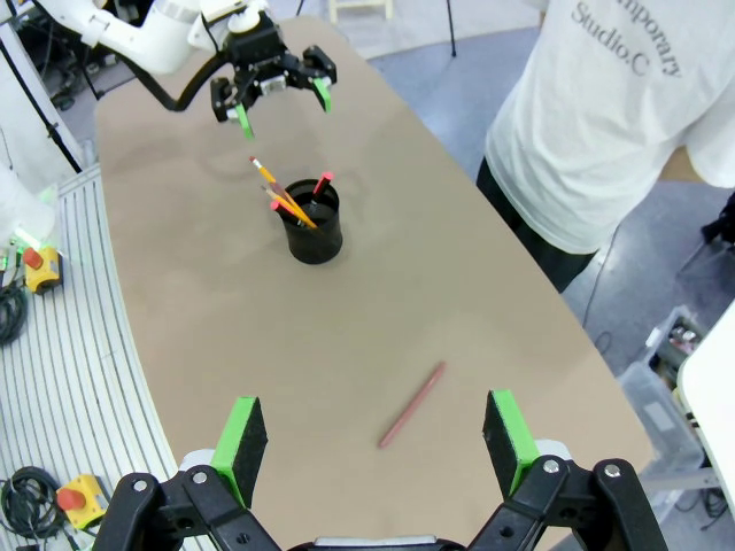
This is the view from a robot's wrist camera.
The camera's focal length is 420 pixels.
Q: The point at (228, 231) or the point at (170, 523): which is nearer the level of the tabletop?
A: the point at (228, 231)
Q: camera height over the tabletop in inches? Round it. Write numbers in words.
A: twenty-one inches
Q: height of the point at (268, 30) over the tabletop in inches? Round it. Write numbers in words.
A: eleven inches
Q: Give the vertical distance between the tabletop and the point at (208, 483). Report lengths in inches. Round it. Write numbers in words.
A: seventeen inches
